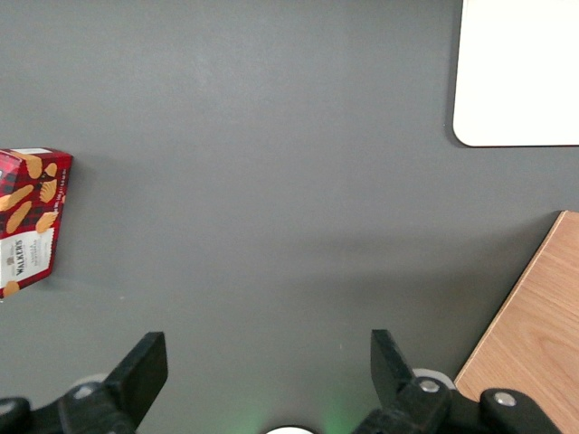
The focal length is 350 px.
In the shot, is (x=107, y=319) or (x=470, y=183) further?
(x=107, y=319)

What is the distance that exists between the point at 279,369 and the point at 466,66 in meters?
0.58

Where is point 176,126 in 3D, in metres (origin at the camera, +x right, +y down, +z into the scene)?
(-0.177, -0.147, 0.538)

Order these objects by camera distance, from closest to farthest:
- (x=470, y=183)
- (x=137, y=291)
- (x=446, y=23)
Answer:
1. (x=446, y=23)
2. (x=470, y=183)
3. (x=137, y=291)

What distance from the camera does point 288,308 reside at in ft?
1.97

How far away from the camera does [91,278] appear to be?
0.59 meters

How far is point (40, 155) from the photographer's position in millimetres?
499

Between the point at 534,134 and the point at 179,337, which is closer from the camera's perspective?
the point at 534,134

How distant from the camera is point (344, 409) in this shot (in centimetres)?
64.3

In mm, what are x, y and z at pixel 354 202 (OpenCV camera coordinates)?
(99, -31, 559)

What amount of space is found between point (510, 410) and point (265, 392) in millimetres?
617

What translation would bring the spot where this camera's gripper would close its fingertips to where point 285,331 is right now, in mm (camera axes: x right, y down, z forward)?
(1, 138, 446)

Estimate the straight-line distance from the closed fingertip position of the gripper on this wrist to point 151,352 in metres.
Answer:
0.05

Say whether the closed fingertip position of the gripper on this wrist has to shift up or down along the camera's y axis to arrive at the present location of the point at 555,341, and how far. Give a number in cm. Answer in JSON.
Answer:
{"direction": "down", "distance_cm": 10.3}

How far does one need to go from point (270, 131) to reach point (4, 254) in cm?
41.8

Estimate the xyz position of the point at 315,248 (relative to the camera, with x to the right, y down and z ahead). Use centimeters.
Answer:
(3.8, 4.3, 57.6)

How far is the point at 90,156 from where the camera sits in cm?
55.0

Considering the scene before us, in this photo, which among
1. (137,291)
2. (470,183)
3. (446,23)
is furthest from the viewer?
(137,291)

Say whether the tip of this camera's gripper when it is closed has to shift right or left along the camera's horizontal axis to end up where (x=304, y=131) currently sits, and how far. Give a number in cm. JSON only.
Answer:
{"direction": "right", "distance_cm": 3.1}

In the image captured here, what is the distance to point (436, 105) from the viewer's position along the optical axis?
52.6 centimetres

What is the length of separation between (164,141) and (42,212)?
0.21 meters

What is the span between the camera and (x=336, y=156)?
21.43 inches

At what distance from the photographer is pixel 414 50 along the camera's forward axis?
0.51 m

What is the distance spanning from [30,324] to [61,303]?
72mm

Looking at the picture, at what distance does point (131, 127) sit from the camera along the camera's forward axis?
0.54m

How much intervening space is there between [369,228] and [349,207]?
0.05 meters

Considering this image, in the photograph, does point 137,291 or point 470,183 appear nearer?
point 470,183
